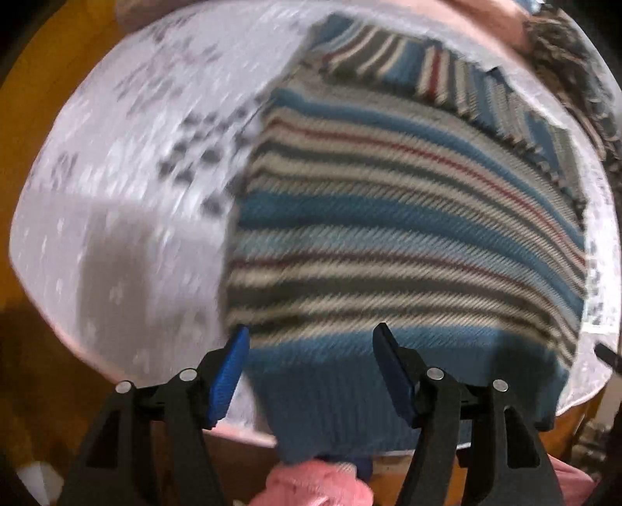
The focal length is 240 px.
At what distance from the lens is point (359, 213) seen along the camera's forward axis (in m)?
0.181

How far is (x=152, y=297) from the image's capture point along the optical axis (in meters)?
0.175

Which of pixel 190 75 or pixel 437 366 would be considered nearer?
pixel 437 366

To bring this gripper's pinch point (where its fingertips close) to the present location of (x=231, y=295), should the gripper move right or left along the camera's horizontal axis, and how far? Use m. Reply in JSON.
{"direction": "left", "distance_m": 0.058}

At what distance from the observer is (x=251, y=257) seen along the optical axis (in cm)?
17.3

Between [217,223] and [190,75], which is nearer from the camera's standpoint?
[217,223]

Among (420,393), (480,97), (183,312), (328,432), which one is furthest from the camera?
(480,97)

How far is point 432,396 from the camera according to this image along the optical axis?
6.2 cm

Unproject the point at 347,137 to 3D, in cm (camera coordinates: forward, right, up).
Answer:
(18.8, 3.3, 11.3)

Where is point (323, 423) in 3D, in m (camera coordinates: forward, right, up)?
(0.154, 0.010, -0.122)

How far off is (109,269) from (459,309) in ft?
1.092

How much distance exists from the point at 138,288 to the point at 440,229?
272 mm

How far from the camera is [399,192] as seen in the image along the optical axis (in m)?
0.185

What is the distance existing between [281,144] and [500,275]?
9.51 inches

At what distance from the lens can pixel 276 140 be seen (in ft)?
0.594

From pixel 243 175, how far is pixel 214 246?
0.213 ft

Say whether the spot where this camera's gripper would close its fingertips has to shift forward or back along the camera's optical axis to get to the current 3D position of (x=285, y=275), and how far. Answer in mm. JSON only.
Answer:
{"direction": "forward", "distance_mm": 42}

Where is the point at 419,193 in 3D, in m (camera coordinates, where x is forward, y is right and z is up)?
(0.186, 0.095, 0.062)

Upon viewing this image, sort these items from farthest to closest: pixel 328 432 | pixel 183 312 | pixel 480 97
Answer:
pixel 480 97 > pixel 183 312 > pixel 328 432

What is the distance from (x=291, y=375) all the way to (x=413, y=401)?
115 mm

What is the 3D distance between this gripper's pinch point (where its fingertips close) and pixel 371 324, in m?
0.062

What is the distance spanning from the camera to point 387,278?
177 mm

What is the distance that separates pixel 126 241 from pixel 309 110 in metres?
0.214

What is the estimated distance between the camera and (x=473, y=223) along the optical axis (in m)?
0.186

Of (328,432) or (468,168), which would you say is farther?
(468,168)

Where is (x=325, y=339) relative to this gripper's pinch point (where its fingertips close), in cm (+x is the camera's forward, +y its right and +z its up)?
(3.7, 1.1, -2.0)

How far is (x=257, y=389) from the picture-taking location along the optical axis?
0.529 ft
